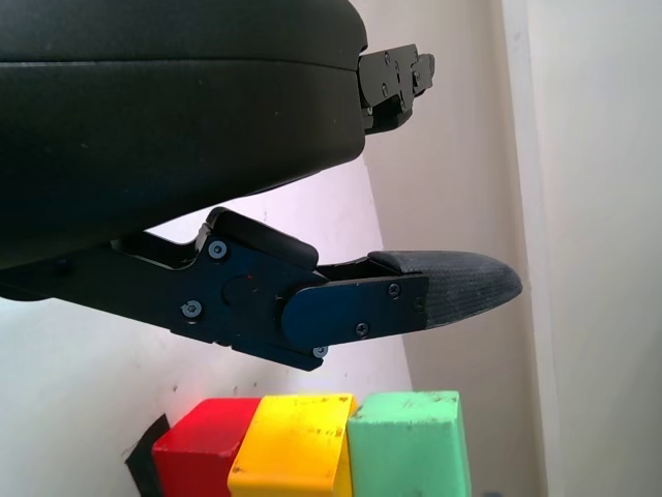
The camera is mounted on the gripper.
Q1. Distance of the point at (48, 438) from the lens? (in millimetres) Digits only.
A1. 132

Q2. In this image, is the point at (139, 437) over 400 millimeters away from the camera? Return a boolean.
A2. false

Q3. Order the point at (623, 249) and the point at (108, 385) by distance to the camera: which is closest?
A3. point at (108, 385)

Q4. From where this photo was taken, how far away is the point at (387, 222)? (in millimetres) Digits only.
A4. 475

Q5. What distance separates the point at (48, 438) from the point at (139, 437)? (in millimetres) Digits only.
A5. 37

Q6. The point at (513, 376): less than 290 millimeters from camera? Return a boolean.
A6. false

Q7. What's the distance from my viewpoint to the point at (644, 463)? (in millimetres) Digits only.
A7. 495

